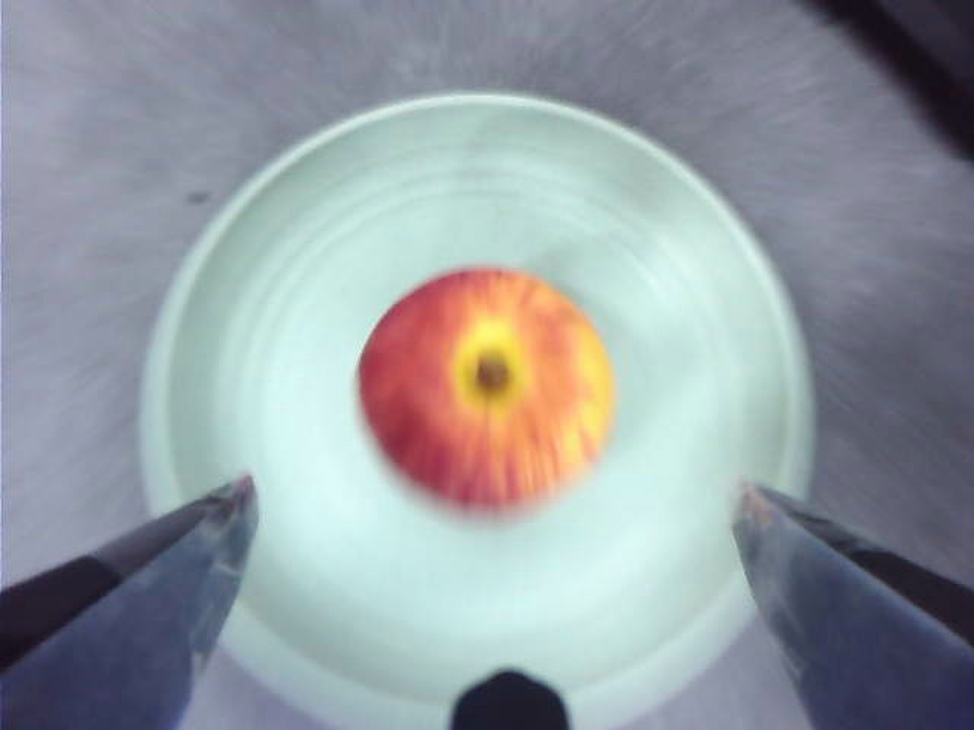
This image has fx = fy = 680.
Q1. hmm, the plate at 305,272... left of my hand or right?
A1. left

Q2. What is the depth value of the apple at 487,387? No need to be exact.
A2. Maybe 165 millimetres.

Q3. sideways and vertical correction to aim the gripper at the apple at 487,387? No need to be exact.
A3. 3 millimetres left and 7 millimetres up.

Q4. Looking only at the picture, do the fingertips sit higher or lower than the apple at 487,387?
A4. In the picture, the fingertips appear lower than the apple at 487,387.

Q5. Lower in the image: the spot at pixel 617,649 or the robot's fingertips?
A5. The spot at pixel 617,649 is lower in the image.

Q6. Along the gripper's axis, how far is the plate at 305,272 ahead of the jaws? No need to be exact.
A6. 121 millimetres or so.

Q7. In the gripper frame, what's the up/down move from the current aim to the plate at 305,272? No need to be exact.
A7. Roughly 15 millimetres up.

